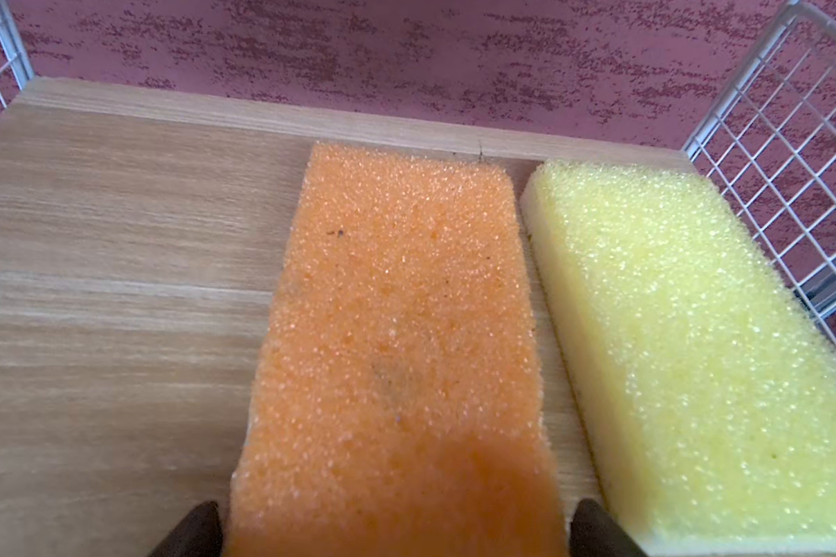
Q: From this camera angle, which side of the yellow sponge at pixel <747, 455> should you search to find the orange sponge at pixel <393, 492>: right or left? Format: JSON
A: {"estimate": "left"}
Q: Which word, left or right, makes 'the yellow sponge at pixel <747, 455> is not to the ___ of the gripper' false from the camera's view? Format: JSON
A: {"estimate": "right"}
